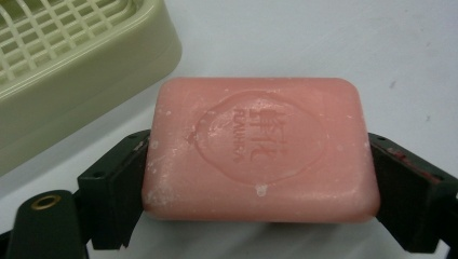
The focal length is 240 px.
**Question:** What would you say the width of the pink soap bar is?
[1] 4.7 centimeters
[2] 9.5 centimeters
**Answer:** 1

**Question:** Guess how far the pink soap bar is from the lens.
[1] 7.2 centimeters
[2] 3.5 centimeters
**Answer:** 1

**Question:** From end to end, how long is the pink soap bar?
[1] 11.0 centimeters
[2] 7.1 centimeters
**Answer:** 2

